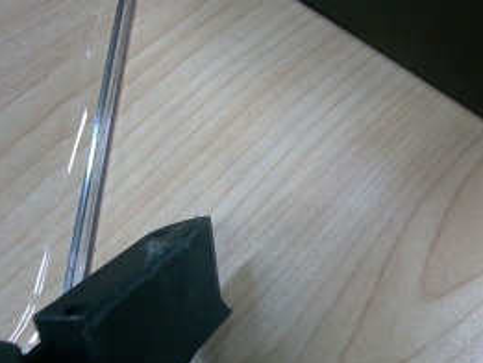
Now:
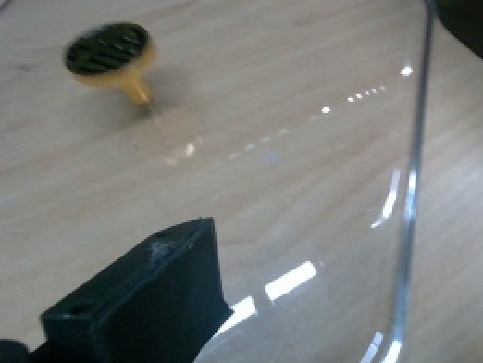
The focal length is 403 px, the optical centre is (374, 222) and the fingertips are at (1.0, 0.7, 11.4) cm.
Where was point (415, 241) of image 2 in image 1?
[107, 180]
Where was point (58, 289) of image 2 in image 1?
out of view
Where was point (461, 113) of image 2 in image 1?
[184, 10]
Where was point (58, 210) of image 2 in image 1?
out of view
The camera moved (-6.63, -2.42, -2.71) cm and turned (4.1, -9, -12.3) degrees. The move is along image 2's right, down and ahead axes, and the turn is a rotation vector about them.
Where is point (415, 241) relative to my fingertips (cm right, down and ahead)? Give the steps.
Match in image 1: (107, 180)
Lens distortion: small
Corrected for the turn = (107, 180) rotated by (-4.1, 9, 12.3) degrees = (202, 167)
Shift in x = 202 - 415 = -213 px
Pixels from centre = 202 - 374 = -172 px
Depth = (focal length * move right - pixels from centre * move ahead) / shift = (403 * (-6.63) - (-172) * (-2.71)) / (-213) = (-2671.89 - 466.12) / (-213) = -3138.01 / (-213) = 14.7 cm
Right of the camera = (x - centre x) * depth / focal length = (415 - 374) * 14.7 / 403 = 1.5 cm
Down from the camera = (y - centre y) * depth / focal length = (241 - 222) * 14.7 / 403 = 0.7 cm
Offset = (right, down, depth) - fingertips = (1.5, 0.7, 14.7) - (1.0, 0.7, 11.4) = (0.5, 0.0, 3.3) cm
Between the fingers? no
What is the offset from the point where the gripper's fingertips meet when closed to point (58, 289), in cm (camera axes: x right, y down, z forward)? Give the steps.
Match in image 1: out of view, so can't triangulate
Estimated depth ≈ 14.3 cm
Right of the camera = (x - centre x) * depth / focal length = (58 - 374) * 14.3 / 403 = -11.2 cm
Down from the camera = (y - centre y) * depth / focal length = (289 - 222) * 14.3 / 403 = 2.4 cm
Offset = (right, down, depth) - fingertips = (-11.2, 2.4, 14.3) - (1.0, 0.7, 11.4) = (-12.2, 1.7, 2.9) cm
Between the fingers? no
